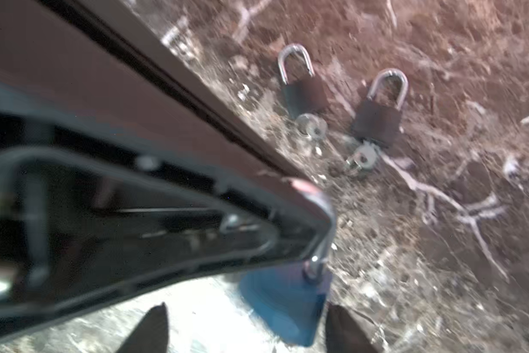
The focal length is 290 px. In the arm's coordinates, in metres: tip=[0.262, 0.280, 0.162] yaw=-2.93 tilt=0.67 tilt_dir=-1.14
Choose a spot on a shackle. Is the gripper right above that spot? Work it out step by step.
Shackle: pixel (294, 47)
Spot straight below the gripper: (272, 257)
Offset right in the picture ≈ 0.024 m
Offset up in the picture ≈ 0.161 m
Picture right, in the arm's axes = (cos(yaw), sin(yaw)) = (cos(-2.93), sin(-2.93)) = (-0.978, -0.210)
Picture up, in the arm's axes = (-sin(yaw), cos(yaw)) = (0.210, -0.978)
Move = offset right × picture right + offset up × picture up = 0.024 × (-0.978, -0.210) + 0.161 × (0.210, -0.978) = (0.010, -0.162) m
Goal = tip + move = (0.262, 0.280) + (0.010, -0.162) = (0.272, 0.118) m
Distance to move = √(0.010² + (-0.162)²) = 0.162 m
Lined up (within 0.02 m)? 0.162 ≥ 0.02, so no
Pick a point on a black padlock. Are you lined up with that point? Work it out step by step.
Black padlock: pixel (374, 126)
Spot straight below the gripper: (272, 257)
Offset right in the picture ≈ 0.083 m
Offset up in the picture ≈ 0.094 m
Picture right, in the arm's axes = (cos(yaw), sin(yaw)) = (cos(-2.93), sin(-2.93)) = (-0.978, -0.210)
Picture up, in the arm's axes = (-sin(yaw), cos(yaw)) = (0.210, -0.978)
Move = offset right × picture right + offset up × picture up = 0.083 × (-0.978, -0.210) + 0.094 × (0.210, -0.978) = (-0.061, -0.109) m
Goal = tip + move = (0.262, 0.280) + (-0.061, -0.109) = (0.201, 0.171) m
Distance to move = √((-0.061)² + (-0.109)²) = 0.125 m
Lined up (within 0.02 m)? 0.125 ≥ 0.02, so no
